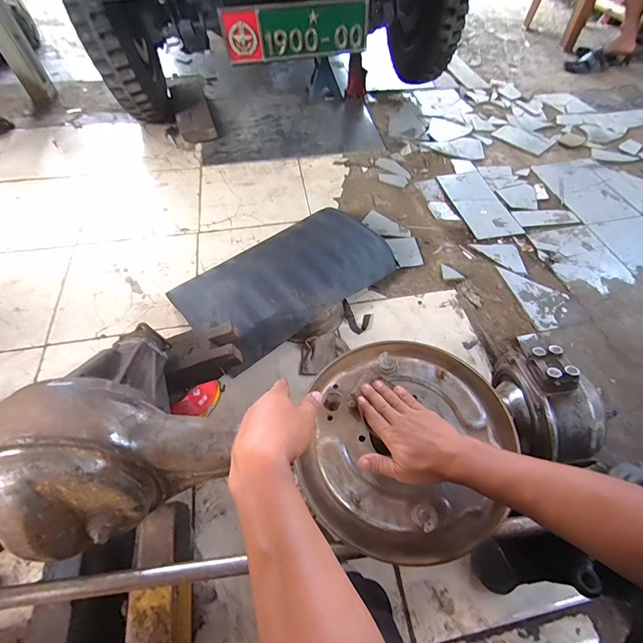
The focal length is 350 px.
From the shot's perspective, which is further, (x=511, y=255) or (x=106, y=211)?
(x=106, y=211)

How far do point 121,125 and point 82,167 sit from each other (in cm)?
28.9

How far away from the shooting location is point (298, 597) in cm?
24.7

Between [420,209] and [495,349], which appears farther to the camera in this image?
[420,209]

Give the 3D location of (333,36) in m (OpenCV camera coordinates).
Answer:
(0.043, -0.897, 1.122)

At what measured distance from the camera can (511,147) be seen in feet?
5.045

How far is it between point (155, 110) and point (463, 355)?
5.242 ft

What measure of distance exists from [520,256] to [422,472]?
3.267ft

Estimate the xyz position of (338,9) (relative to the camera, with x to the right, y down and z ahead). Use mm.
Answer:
(55, -943, 1079)

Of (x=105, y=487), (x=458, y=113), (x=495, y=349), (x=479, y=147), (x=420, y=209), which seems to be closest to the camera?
(x=105, y=487)

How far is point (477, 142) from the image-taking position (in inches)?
61.28

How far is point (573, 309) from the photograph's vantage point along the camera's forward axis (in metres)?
1.006

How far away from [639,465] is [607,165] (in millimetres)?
1305

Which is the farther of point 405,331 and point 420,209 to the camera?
point 420,209

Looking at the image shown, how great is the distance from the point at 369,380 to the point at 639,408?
79.2 centimetres

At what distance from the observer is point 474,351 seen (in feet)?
3.112

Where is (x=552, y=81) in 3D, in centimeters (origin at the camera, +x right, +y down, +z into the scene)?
(126.5, -130.6, 186.5)

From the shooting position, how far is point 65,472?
418 millimetres

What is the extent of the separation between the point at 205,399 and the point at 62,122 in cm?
156.3

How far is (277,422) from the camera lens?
0.317 m

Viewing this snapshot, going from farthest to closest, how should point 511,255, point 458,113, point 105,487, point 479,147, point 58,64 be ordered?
point 58,64 → point 458,113 → point 479,147 → point 511,255 → point 105,487

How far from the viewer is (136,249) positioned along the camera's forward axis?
118.8cm

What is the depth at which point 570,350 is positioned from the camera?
93.0cm
